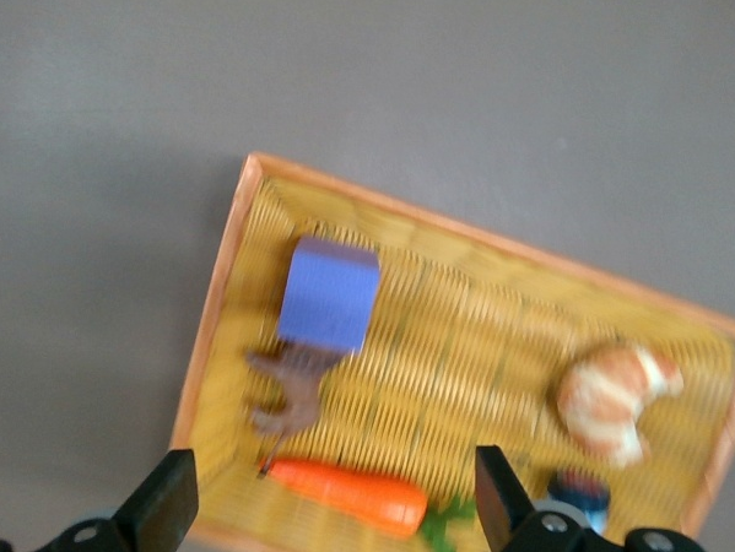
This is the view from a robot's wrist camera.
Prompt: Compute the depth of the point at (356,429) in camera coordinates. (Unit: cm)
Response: 40.5 cm

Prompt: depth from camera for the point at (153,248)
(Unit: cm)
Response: 38.2 cm

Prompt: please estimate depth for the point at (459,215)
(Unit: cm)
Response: 38.2 cm

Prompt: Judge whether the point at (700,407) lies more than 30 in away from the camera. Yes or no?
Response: no

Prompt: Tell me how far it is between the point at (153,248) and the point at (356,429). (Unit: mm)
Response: 225 mm

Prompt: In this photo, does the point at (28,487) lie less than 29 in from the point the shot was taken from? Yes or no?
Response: yes

